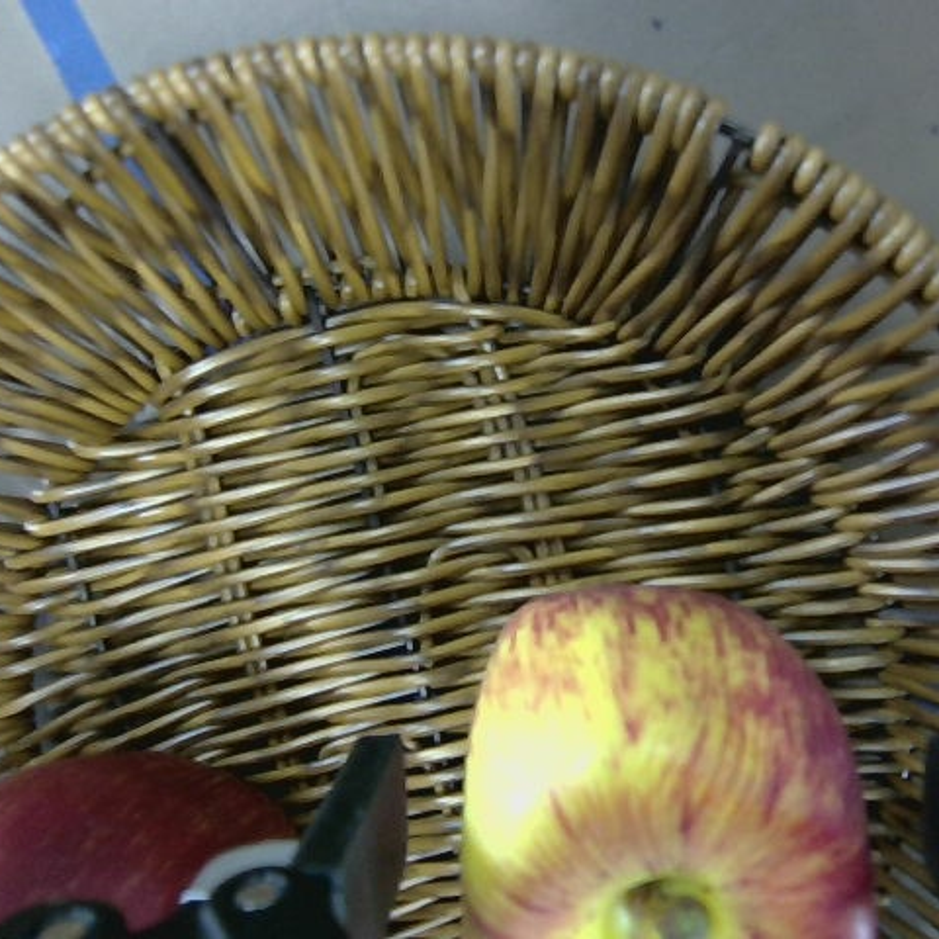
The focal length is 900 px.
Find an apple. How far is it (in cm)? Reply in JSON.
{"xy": [662, 785], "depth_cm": 11.7}
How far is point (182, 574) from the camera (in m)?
0.182
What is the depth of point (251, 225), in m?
0.160
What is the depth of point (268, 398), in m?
0.177
